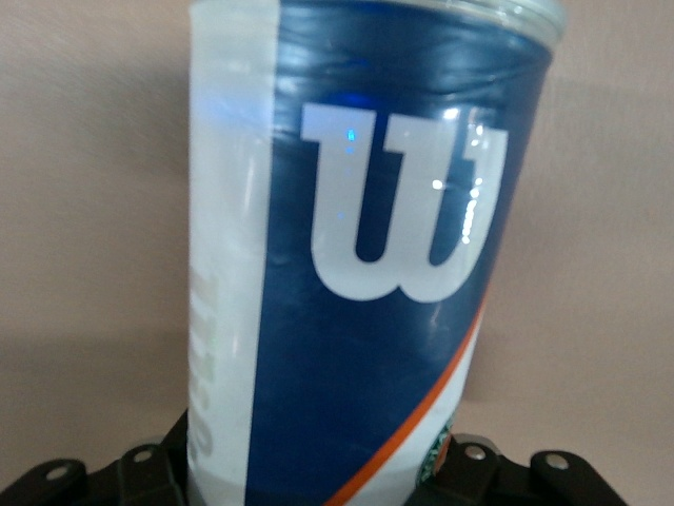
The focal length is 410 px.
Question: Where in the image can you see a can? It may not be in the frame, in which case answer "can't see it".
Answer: (369, 263)

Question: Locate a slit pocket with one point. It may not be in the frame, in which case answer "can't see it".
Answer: can't see it

